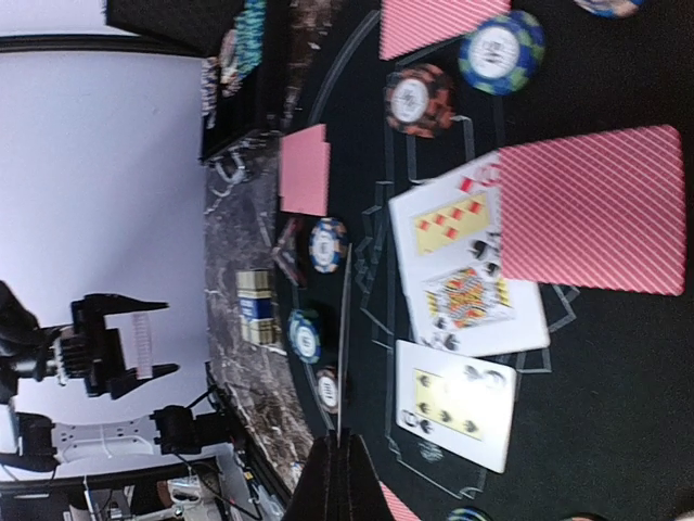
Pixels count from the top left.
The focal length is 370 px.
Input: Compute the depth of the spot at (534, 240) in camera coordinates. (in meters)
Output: About 0.153 m.
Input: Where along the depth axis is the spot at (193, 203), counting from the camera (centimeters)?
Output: About 76.2 cm.
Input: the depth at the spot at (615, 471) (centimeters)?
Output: About 11.2 cm.
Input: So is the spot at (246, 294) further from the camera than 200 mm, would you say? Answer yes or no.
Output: Yes.
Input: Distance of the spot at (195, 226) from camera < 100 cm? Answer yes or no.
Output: Yes.
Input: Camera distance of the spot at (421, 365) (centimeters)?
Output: About 22.0 cm.
